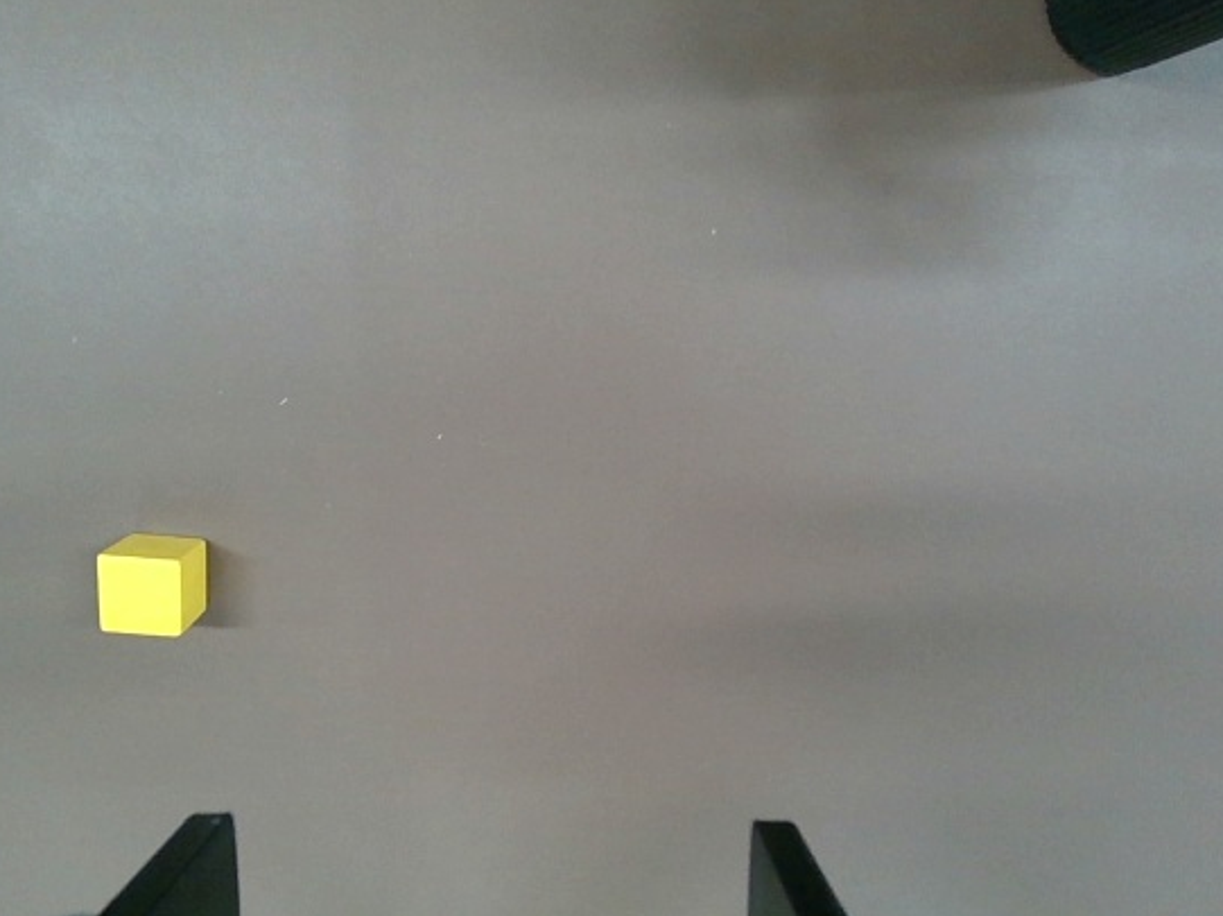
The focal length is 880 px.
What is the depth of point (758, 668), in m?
0.603
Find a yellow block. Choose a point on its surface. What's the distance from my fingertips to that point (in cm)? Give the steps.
Where the fingertips would meet: pixel (501, 842), depth ≈ 16.4 cm
Yellow block: pixel (150, 575), depth ≈ 52.2 cm
Ahead = object depth − fingertip depth = 52.2 − 16.4 = 35.8 cm
Right of the fingertips ≈ -23.4 cm
Down from the fingertips ≈ -2.9 cm
Total distance = √(ahead² + right² + down²) = √(35.8² + (-23.4)² + (-2.9)²) = 42.9 cm
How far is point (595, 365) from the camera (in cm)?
54.7
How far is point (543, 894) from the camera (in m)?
0.643
